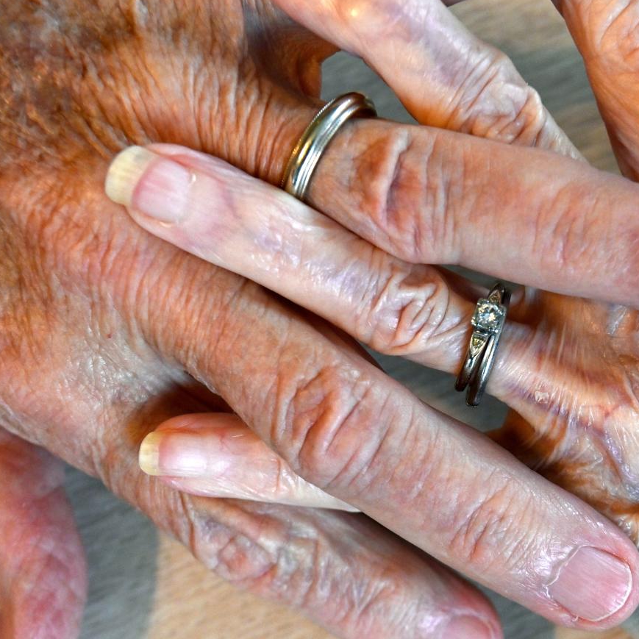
the silver ring located at (483, 343) range from camera (cm)	20
pixel (601, 39) range from camera (cm)	19
the gold wedding band range from camera (cm)	19
pixel (48, 401) range from camera (cm)	21
pixel (210, 545) range from camera (cm)	21
pixel (173, 183) range from camera (cm)	19
dist the silver ring located at (483, 343) to pixel (210, 545) (cm)	6
Euclidean the gold wedding band located at (322, 140)–pixel (601, 39) (cm)	5
